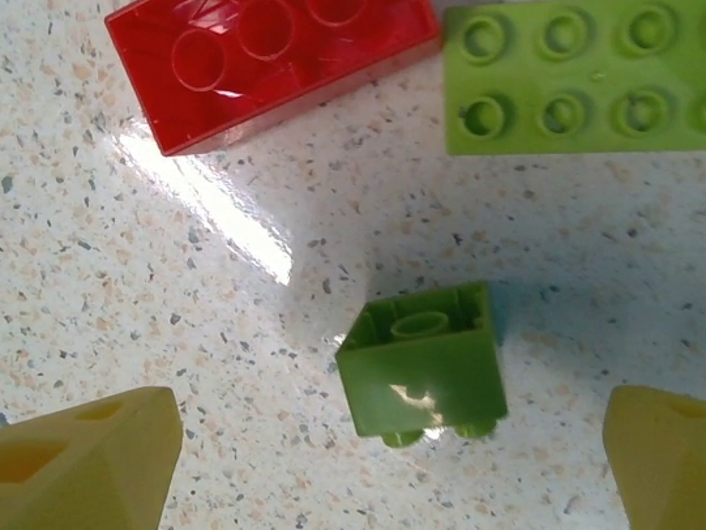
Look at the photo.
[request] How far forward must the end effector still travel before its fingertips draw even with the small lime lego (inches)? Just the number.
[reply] 0.4
